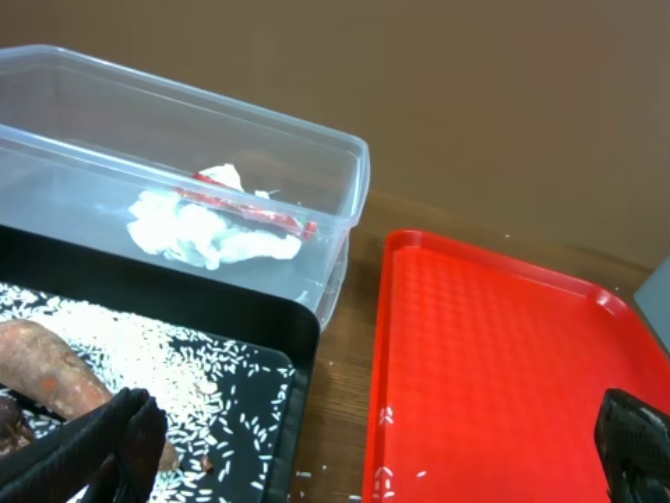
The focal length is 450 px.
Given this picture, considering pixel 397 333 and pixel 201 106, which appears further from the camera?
pixel 201 106

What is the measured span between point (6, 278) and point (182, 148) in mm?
203

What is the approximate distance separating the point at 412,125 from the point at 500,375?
339mm

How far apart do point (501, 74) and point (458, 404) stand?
1.303 feet

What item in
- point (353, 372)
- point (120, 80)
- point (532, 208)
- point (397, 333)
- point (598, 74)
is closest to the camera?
point (353, 372)

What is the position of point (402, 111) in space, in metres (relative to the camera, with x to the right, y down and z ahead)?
(0.086, -0.177, 0.565)

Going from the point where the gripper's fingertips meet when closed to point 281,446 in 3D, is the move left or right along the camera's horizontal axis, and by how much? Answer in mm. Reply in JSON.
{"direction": "left", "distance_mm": 40}

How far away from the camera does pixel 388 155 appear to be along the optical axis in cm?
59.8

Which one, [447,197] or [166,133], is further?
[447,197]

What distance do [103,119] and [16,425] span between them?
0.328 metres

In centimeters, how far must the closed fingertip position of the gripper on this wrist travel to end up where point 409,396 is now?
24.5

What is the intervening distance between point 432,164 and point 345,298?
0.908 feet

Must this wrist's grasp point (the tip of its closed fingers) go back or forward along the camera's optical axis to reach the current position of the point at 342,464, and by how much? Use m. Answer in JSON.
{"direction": "forward", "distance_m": 0.175}

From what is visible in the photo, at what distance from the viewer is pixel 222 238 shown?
339 millimetres

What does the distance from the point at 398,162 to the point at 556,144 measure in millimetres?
206

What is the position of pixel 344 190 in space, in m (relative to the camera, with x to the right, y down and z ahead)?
(0.010, -0.062, 0.464)

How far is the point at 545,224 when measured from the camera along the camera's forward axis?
616mm

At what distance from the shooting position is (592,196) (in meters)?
0.587

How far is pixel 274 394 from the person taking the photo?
11.75 inches

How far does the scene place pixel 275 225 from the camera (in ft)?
1.033

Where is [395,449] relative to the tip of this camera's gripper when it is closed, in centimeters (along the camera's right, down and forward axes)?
(3.0, 9.2, 19.1)

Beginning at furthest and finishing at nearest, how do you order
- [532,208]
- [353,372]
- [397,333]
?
[532,208], [397,333], [353,372]

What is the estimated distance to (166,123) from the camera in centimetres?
46.3

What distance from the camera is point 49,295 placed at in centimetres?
32.6

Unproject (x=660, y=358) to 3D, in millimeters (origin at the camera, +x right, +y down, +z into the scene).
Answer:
(333, 109, 428)

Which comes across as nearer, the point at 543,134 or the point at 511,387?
the point at 511,387

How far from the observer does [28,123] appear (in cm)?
45.1
